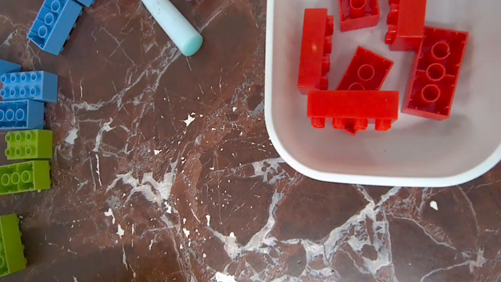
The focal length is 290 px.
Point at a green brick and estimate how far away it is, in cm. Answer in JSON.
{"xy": [28, 144], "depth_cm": 34.3}
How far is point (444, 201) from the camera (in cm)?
24.4
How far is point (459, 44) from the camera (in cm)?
22.5
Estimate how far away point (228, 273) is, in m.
0.291
